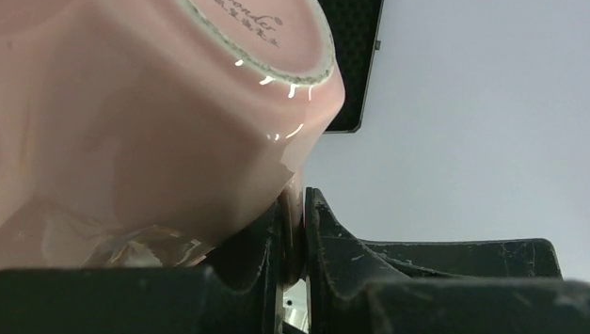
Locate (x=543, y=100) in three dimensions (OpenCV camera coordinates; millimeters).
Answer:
(428, -115, 689)

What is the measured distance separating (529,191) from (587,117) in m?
0.16

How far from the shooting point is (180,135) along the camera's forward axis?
0.279ft

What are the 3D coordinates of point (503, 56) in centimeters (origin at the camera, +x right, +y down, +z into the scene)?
(35.7, -18.8, 68.1)

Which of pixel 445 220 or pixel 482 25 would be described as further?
pixel 445 220

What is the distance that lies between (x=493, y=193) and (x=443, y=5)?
14.26 inches

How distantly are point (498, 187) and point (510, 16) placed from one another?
310 millimetres

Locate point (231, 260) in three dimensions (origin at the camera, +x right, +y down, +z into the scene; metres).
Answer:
(-0.013, 0.019, 0.085)

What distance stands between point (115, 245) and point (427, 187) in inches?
30.41

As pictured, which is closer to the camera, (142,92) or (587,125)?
(142,92)

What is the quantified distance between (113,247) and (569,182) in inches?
32.45

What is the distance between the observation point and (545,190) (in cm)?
74.3

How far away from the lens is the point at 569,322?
3.2 cm

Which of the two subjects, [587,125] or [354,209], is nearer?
[587,125]

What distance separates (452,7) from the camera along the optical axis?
67.6 centimetres

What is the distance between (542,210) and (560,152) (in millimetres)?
115

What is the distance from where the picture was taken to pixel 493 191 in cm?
77.2

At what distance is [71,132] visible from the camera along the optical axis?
0.09 metres

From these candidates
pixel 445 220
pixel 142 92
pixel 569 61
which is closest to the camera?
pixel 142 92

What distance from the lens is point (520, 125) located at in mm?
715

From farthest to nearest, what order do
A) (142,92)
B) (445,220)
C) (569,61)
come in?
(445,220)
(569,61)
(142,92)

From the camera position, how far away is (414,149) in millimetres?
787

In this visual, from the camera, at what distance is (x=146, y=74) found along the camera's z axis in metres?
0.08
